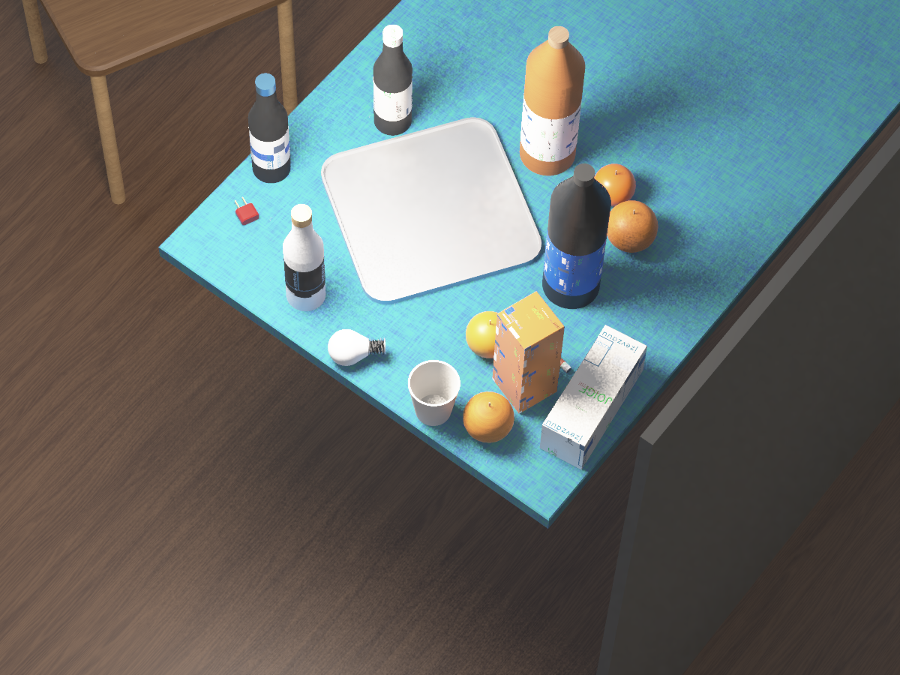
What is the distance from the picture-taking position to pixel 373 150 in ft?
13.21

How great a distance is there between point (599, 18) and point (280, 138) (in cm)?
60.5

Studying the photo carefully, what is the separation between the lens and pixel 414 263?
392.8 cm

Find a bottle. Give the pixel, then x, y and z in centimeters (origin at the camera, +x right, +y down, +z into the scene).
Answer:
[304,262], at (-21.3, -11.0, 376.4)

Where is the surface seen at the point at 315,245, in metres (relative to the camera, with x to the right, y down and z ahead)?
(-0.196, -0.134, 3.756)

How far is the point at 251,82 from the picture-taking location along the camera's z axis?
17.116 ft

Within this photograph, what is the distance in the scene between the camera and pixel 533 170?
4.01 m

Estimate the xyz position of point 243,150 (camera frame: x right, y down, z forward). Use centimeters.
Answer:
(-41.2, -37.3, 513.6)

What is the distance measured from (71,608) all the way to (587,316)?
1.28 meters

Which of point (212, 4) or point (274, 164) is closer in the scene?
point (274, 164)

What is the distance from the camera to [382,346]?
3.82 m

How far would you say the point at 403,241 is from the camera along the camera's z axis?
3.95 meters

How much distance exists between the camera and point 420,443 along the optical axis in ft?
15.82

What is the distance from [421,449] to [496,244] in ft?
3.10

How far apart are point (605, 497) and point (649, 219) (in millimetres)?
995

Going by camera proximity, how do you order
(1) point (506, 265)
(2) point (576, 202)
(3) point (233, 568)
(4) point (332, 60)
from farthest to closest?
(4) point (332, 60) → (3) point (233, 568) → (1) point (506, 265) → (2) point (576, 202)

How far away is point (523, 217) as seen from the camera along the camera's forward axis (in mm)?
3973

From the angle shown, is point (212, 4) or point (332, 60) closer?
point (212, 4)
